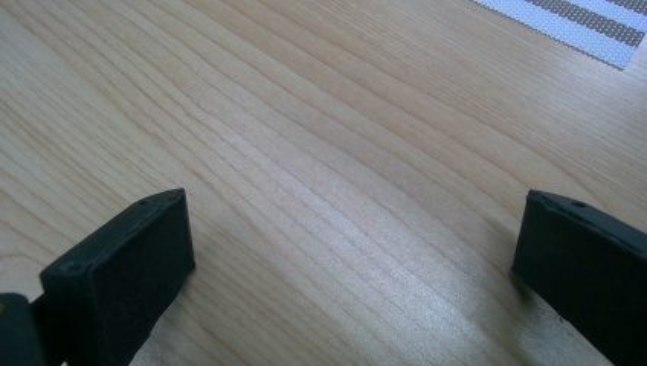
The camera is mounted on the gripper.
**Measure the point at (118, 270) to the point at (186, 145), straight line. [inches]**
2.5 in

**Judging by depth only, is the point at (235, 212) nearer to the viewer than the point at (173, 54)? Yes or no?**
yes

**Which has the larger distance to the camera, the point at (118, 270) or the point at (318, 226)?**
the point at (318, 226)

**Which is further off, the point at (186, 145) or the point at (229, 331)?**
the point at (186, 145)

